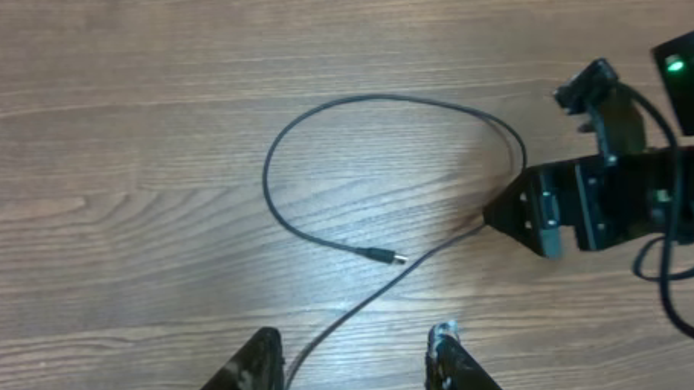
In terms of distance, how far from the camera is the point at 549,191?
353 mm

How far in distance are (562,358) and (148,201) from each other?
44.2 cm

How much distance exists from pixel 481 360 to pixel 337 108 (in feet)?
0.968

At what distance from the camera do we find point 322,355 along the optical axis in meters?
0.474

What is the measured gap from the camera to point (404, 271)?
49.9 centimetres

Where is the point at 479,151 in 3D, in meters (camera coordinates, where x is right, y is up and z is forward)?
(0.145, 0.048, 0.536)

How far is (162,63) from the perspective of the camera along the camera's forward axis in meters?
0.508

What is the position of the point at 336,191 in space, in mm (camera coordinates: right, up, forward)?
(-10, 4, 506)

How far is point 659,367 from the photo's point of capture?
0.516m

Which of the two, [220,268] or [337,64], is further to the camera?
[337,64]

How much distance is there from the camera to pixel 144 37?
51.1 cm

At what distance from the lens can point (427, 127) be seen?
534 mm

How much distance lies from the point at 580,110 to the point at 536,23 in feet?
0.856

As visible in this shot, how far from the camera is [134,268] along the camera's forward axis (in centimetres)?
46.7

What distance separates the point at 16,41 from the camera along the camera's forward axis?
0.492 meters

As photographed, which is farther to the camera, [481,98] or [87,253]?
[481,98]

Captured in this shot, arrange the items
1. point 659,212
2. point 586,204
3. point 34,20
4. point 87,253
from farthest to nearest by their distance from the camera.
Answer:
point 34,20
point 87,253
point 586,204
point 659,212

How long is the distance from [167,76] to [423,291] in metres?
0.339

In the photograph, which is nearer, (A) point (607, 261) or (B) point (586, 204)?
(B) point (586, 204)

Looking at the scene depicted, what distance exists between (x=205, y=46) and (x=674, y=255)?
0.563 m

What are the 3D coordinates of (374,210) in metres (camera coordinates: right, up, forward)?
(0.029, -0.016, 0.507)

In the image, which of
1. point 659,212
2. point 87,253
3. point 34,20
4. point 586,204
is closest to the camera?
point 659,212

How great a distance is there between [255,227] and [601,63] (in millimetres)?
335
